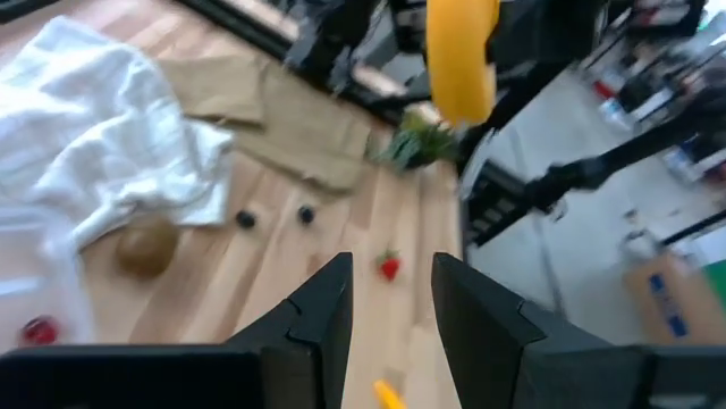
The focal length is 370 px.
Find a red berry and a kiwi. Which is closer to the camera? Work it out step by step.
Red berry: pixel (39, 334), depth ≈ 30.6 cm
Kiwi: pixel (150, 236), depth ≈ 35.4 cm
Compare the depths: 30.6 < 35.4
Answer: red berry
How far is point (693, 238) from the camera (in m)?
3.84
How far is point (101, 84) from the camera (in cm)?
42.2
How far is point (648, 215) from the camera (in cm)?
443.3
